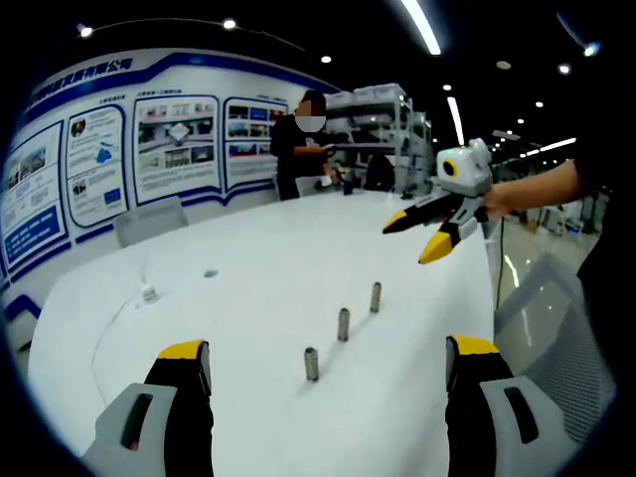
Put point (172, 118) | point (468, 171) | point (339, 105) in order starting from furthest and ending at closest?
1. point (339, 105)
2. point (172, 118)
3. point (468, 171)

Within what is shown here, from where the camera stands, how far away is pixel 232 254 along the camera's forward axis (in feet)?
1.884

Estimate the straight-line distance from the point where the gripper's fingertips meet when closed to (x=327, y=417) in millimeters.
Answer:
146

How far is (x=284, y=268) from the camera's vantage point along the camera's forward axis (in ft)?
1.643

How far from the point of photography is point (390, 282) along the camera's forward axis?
43.5cm

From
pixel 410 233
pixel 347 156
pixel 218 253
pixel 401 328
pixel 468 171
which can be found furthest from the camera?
pixel 347 156

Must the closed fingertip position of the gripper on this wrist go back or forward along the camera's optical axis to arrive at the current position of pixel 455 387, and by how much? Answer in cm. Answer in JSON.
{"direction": "back", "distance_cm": 5.8}

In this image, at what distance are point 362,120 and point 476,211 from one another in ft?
12.999

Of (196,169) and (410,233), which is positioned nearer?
(410,233)

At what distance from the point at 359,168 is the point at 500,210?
8.521 feet

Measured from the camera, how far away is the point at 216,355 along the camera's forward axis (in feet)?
0.814

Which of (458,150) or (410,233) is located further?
(410,233)

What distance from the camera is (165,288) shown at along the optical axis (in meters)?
0.392

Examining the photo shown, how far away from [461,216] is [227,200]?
2.356 meters

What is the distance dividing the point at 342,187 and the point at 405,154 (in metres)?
1.212

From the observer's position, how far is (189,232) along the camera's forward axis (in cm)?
79.9

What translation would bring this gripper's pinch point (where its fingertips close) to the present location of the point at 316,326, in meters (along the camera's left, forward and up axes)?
(0.015, 0.205, -0.075)

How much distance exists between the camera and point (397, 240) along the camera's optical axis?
66.6 centimetres

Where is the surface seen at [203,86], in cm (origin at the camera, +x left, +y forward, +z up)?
(125.6, 146.3, 163.5)

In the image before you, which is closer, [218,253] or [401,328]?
[401,328]

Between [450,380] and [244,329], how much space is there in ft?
1.025

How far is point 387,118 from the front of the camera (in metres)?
2.990

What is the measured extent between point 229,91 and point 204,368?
259.4 centimetres

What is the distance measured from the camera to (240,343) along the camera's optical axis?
0.278 m

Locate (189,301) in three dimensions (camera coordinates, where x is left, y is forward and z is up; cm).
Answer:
(27.8, 35.9, -12.0)

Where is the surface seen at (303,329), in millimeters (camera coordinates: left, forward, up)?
(32, 314, -136)

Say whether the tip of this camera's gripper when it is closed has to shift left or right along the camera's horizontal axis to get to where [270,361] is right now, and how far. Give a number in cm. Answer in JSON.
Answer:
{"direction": "left", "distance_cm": 7.6}
